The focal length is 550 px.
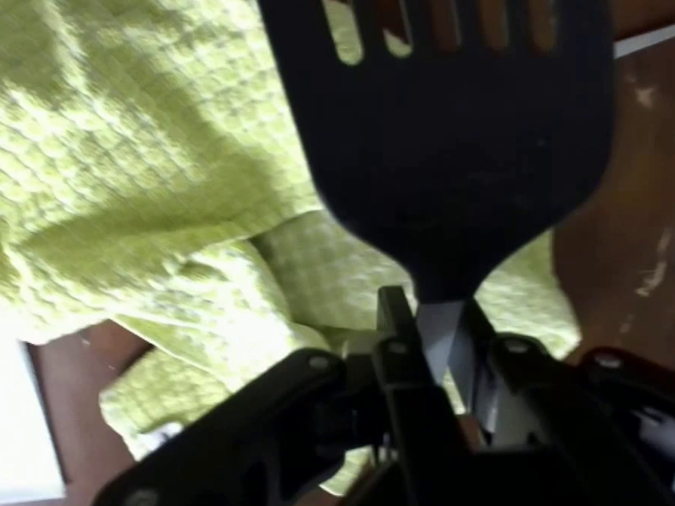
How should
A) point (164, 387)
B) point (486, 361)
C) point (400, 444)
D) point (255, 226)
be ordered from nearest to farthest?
point (400, 444), point (486, 361), point (255, 226), point (164, 387)

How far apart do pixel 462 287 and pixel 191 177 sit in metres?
0.154

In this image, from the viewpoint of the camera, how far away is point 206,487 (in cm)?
8.5

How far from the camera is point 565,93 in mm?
132

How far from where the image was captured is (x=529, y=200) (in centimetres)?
13.8

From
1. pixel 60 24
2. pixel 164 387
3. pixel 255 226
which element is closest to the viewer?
pixel 60 24

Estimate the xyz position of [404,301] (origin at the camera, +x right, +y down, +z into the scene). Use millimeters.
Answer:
(19, 14, 157)

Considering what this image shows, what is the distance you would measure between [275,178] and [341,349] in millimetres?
98

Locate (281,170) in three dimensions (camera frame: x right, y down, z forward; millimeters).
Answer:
(-26, -38, 254)

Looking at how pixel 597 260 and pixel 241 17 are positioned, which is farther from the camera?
pixel 597 260

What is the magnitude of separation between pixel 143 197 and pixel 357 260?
0.107 m

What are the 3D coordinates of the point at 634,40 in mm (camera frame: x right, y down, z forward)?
(137, -98, 260)

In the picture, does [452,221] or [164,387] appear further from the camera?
[164,387]

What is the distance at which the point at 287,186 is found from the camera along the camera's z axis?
0.847 feet

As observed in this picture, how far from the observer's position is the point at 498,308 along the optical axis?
0.289 metres

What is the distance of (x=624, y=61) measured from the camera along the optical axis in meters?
0.265

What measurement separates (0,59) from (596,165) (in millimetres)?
206

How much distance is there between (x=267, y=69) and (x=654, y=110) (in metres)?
0.193

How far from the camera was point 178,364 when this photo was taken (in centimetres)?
30.7

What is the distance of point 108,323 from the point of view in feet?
0.982

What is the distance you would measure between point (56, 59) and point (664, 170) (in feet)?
0.970

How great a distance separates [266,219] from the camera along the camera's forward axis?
10.51 inches

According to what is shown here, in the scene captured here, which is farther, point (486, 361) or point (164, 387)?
point (164, 387)
